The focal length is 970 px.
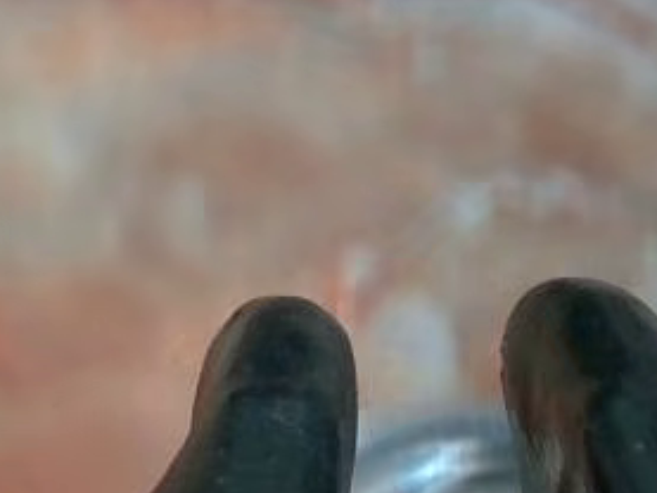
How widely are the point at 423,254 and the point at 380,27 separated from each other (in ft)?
0.499

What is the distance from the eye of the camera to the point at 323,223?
320 millimetres

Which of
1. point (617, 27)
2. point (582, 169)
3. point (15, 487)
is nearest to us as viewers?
point (15, 487)

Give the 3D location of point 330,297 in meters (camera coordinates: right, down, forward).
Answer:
(0.001, 0.016, 0.293)

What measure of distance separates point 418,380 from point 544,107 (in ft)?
0.563

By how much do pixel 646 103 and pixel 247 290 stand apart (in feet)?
0.728

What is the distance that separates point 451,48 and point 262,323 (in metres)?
0.345

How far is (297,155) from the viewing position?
0.346 m

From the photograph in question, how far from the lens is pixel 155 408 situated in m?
0.251

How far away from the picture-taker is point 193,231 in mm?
308

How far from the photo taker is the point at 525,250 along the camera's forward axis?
1.070 feet

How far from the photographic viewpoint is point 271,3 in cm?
42.9

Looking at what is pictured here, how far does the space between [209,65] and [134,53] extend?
0.030 meters

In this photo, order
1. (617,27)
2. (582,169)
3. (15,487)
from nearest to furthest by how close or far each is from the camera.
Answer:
(15,487), (582,169), (617,27)

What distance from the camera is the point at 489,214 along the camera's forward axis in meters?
0.338

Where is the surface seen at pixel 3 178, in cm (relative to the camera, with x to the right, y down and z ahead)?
(-10.4, -2.1, 31.3)

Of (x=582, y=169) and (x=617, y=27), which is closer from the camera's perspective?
(x=582, y=169)

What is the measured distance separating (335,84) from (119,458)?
19.8 cm

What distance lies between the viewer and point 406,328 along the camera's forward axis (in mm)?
288

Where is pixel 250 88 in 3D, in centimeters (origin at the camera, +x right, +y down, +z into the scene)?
(-3.0, -6.1, 37.5)

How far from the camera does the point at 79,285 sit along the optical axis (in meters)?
0.282
